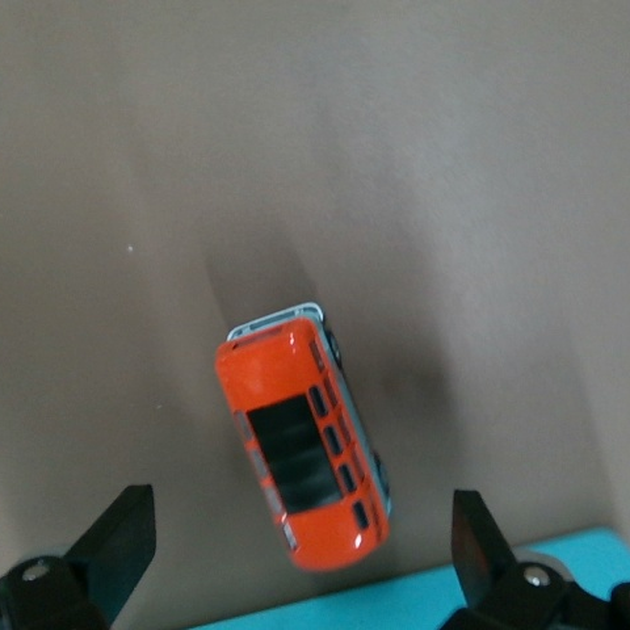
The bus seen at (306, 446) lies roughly 1.9 inches from the fingertips.
